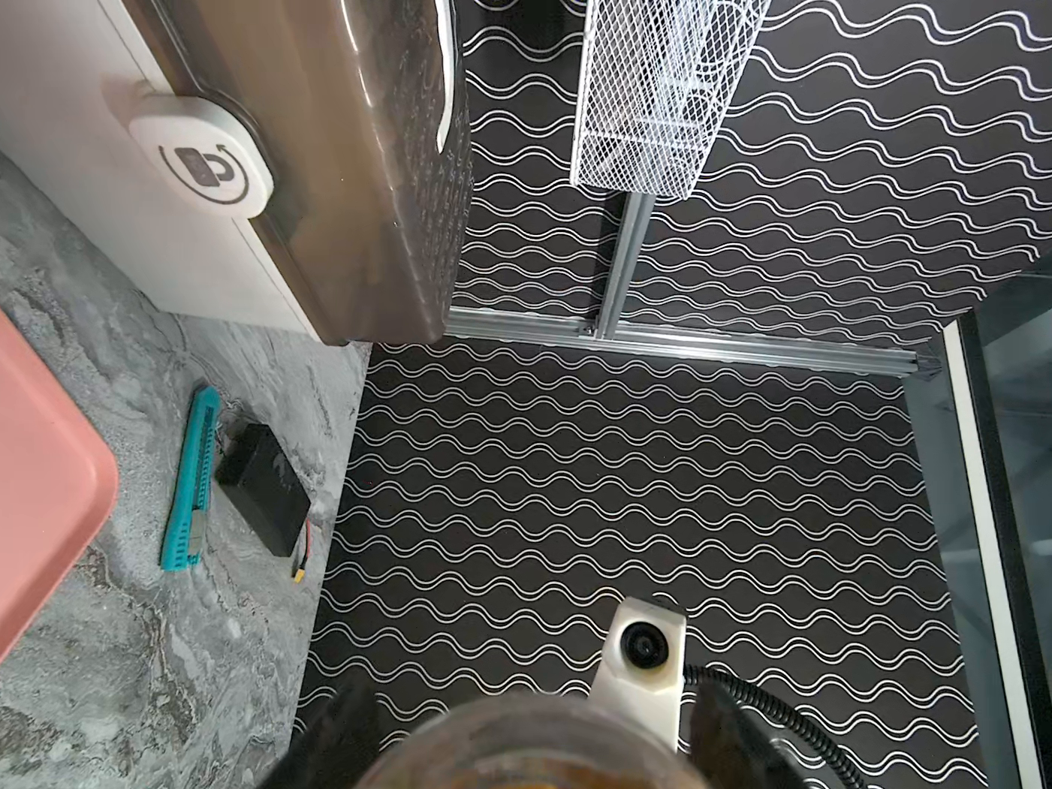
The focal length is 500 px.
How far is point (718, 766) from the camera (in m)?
0.07
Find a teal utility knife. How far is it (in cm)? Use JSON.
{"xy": [184, 539], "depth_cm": 41.2}
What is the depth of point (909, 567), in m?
0.77
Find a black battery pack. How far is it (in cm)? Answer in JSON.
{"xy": [259, 480], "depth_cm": 48.7}
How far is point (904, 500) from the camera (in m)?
0.82
